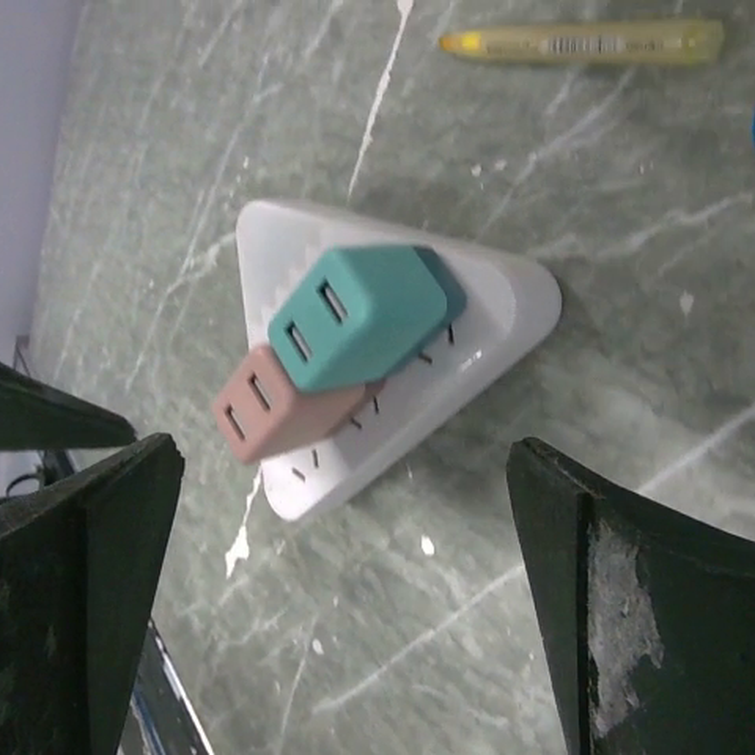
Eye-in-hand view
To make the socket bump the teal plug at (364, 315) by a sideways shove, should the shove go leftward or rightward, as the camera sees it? leftward
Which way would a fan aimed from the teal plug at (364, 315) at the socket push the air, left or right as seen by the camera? right
